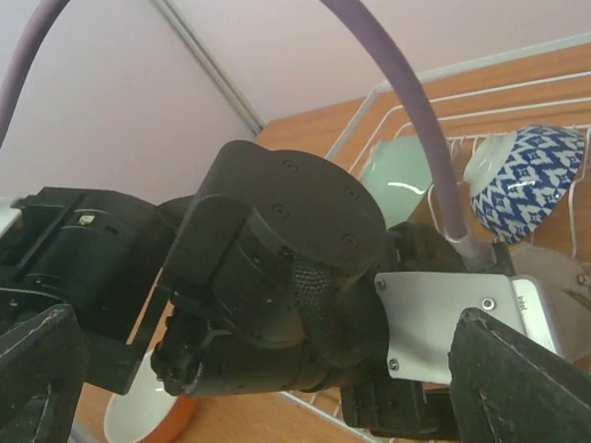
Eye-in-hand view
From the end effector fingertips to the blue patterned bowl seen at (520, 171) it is 32.7cm.
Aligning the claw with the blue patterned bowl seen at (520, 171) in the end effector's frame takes 19.9cm to the right and 8.1cm down.
